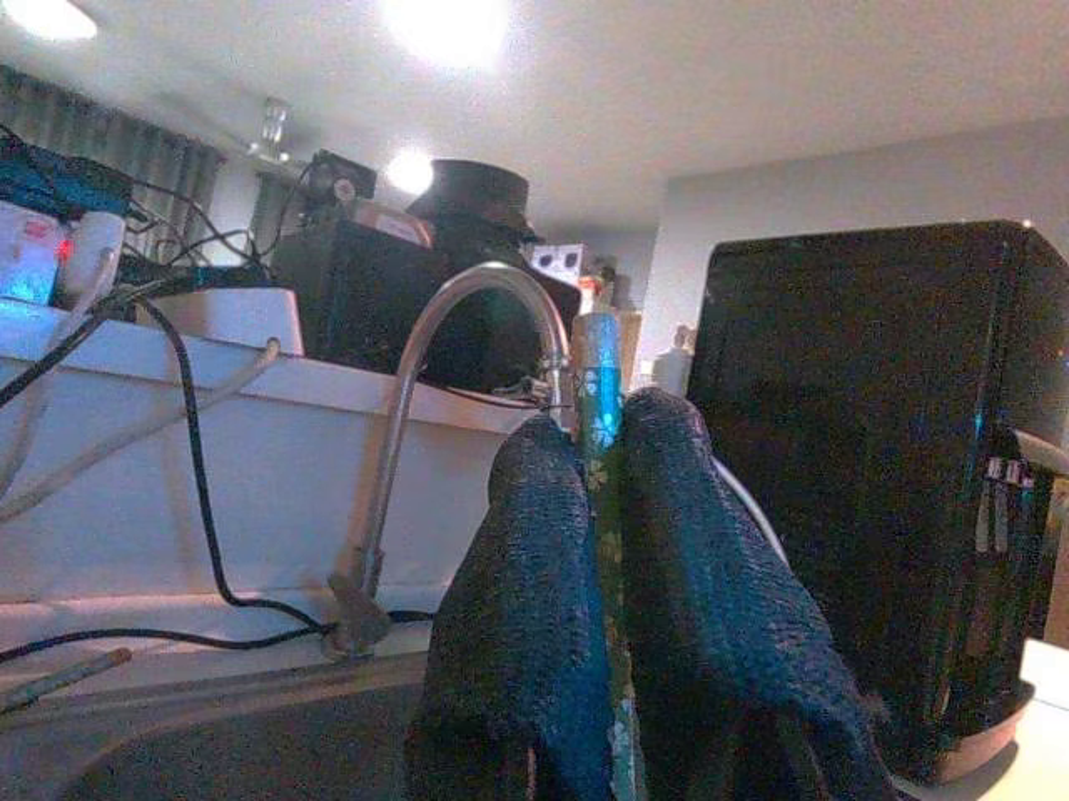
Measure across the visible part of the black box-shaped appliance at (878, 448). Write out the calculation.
Real size ~ 38.8 cm
Edge pixels: (878, 229), (878, 733)
Size in pixels = 733 - 229 = 504 px
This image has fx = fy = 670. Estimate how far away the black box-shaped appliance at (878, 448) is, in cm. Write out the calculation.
Distance from the camera = focal length * real size / size in pixels = 670 * 38.8 / 504 = 51.6 cm
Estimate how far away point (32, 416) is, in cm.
40.3
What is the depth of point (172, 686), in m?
0.43
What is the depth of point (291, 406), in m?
0.51
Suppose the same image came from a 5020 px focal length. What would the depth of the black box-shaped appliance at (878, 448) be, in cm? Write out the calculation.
Distance from the camera = focal length * real size / size in pixels = 5020 * 38.8 / 504 = 386.5 cm
